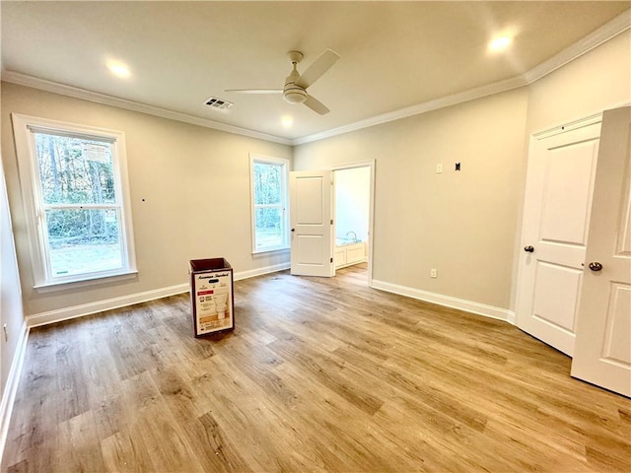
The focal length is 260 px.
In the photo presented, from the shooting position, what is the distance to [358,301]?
144 inches

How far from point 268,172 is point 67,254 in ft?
10.8

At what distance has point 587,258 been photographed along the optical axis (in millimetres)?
1926

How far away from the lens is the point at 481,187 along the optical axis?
308 cm

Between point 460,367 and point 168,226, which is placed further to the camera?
point 168,226

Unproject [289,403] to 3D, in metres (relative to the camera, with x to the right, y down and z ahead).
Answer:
(-0.18, 1.16, 1.77)

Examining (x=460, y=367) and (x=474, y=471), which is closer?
(x=474, y=471)

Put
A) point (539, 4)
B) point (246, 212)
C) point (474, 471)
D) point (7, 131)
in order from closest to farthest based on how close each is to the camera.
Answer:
1. point (474, 471)
2. point (539, 4)
3. point (7, 131)
4. point (246, 212)

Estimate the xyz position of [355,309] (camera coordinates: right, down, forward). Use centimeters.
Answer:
(52, 97, 335)

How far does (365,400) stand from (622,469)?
133 cm

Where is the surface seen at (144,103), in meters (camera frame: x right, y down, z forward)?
(-2.28, -1.76, 3.39)

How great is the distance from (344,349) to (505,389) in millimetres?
1256

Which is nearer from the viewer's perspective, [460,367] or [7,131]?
[460,367]

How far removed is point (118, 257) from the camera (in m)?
3.46

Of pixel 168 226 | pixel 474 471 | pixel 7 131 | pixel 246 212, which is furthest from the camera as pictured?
pixel 246 212

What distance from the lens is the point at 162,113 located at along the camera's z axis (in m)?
3.60

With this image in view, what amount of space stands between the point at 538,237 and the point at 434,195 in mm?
1246

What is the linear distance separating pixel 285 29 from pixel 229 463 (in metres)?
2.89

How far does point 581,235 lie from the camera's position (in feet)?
7.23

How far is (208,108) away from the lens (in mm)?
3596

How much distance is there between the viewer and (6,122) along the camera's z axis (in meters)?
2.62

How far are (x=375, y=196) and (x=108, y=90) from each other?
3712 mm

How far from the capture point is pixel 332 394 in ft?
6.07
